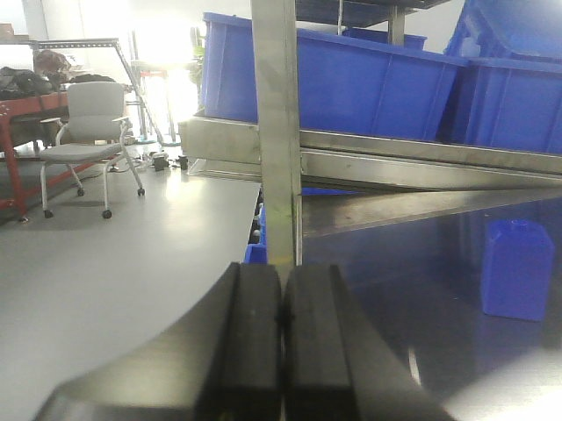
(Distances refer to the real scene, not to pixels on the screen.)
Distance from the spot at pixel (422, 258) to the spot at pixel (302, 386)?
445 millimetres
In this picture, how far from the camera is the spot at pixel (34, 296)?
1843 millimetres
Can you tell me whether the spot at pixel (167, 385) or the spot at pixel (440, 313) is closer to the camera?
The spot at pixel (167, 385)
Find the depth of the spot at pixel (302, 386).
71 millimetres
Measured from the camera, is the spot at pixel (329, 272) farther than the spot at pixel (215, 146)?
Nope
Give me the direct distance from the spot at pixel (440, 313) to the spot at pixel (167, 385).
363 millimetres
